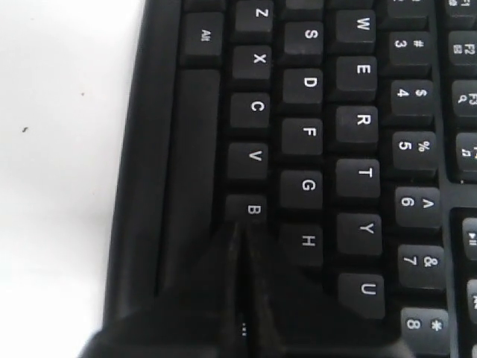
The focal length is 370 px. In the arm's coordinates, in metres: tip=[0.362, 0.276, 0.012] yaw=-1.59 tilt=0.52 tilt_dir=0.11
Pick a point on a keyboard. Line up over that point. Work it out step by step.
Keyboard: at (317, 119)
Spot straight below the gripper: (243, 265)
Offset right in the picture ≈ 0.026 m
Offset up in the picture ≈ 0.052 m
Picture right, in the arm's axes = (cos(yaw), sin(yaw)) = (cos(-1.59), sin(-1.59)) = (-0.019, -1.000)
Picture up, in the arm's axes = (-sin(yaw), cos(yaw)) = (1.000, -0.019)
Move = offset right · picture right + offset up · picture up = 0.026 · (-0.019, -1.000) + 0.052 · (1.000, -0.019) = (0.052, -0.027) m
New position = tip + move = (0.362, 0.276) + (0.052, -0.027) = (0.414, 0.249) m
Length of the move = √(0.052² + (-0.027)²) = 0.059 m
Lined up before the move (within 0.02 m)? 0.059 ≥ 0.02, so no
